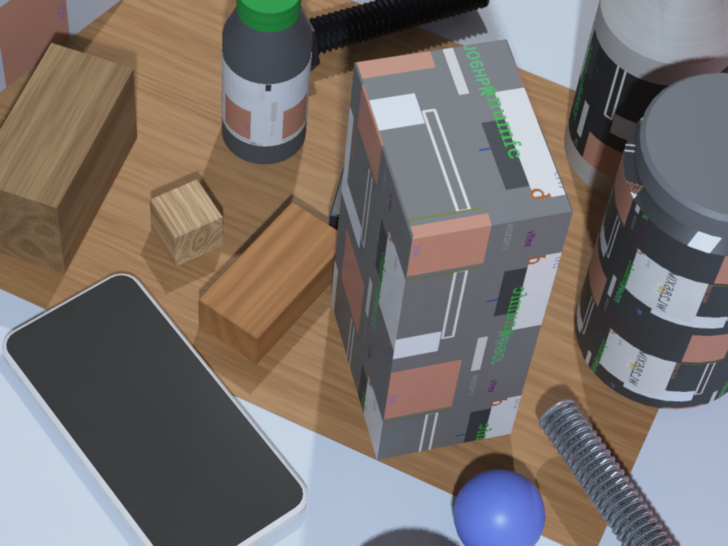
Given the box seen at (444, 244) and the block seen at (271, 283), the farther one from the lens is the block.
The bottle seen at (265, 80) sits 857 mm from the camera.
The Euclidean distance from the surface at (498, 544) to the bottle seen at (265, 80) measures 245 mm.
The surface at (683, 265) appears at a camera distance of 750 mm.
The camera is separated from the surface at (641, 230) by 755 mm.
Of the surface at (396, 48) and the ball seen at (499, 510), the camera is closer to the ball seen at (499, 510).
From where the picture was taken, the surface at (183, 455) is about 809 mm away.
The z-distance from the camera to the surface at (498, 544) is 773 mm.
